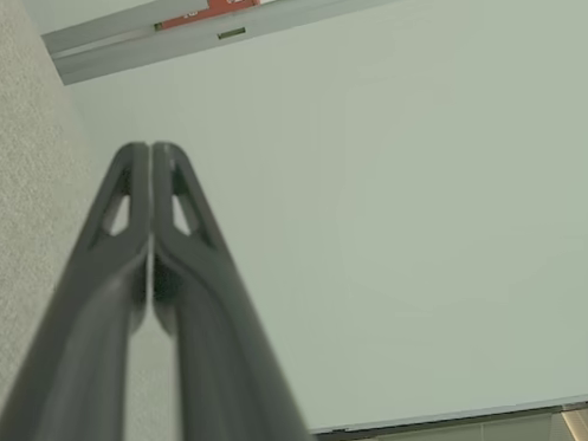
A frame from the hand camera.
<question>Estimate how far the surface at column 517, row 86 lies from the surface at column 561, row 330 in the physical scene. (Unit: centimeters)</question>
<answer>51.3 centimeters</answer>
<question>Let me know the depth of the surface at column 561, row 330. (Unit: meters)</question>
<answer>1.172 meters</answer>
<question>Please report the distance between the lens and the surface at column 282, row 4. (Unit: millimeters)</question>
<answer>712 millimeters</answer>
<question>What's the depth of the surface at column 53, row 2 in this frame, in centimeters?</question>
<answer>65.7 centimeters</answer>
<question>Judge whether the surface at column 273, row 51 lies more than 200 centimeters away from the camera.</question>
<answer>no</answer>
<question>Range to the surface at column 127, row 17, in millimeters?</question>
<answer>688 millimeters</answer>
